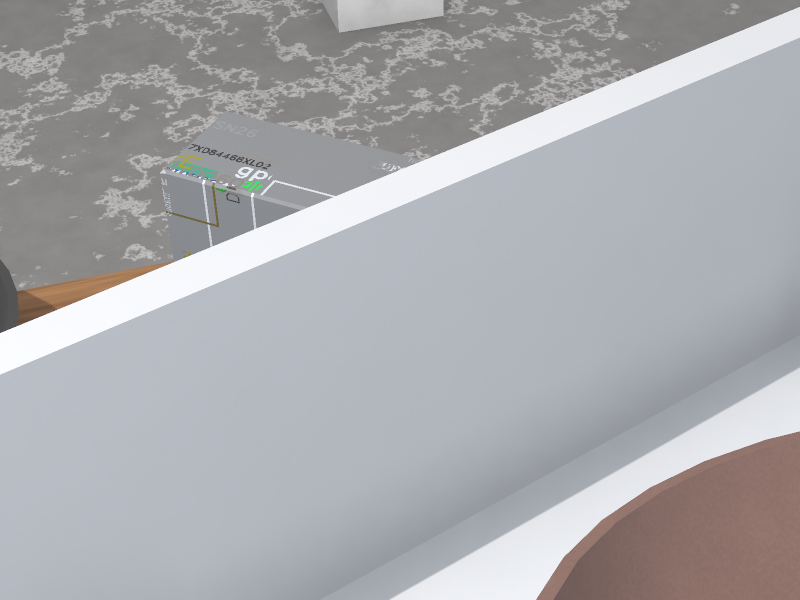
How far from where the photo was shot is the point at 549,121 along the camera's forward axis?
0.343 metres

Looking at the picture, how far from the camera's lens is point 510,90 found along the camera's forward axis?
2.032 metres

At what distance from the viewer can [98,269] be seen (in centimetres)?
172.6

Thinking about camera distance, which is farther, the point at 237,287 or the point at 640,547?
the point at 237,287

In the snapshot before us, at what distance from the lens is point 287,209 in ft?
1.205

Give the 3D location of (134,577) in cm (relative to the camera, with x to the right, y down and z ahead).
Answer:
(-6.2, 6.5, 33.0)

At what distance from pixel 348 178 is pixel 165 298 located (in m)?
0.094

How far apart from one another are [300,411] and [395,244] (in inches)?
1.83

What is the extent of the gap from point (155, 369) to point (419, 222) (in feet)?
0.227

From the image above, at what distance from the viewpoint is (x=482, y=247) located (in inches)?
13.43

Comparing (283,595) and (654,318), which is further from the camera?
(654,318)

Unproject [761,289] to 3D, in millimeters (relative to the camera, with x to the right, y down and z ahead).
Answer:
(110, -3, 428)

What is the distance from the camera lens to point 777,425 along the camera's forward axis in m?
0.426

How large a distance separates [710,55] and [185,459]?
0.556 feet

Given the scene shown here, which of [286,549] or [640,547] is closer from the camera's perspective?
[640,547]

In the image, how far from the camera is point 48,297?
1.593 ft

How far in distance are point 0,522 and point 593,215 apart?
0.163 metres

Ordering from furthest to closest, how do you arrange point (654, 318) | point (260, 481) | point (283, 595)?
point (654, 318)
point (283, 595)
point (260, 481)

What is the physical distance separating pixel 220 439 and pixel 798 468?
0.127 m

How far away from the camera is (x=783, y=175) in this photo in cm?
40.2

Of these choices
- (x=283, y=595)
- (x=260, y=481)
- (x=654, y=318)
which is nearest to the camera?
(x=260, y=481)

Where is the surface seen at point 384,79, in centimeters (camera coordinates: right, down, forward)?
(-2.3, -32.2, 206.4)

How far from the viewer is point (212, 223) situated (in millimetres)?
383
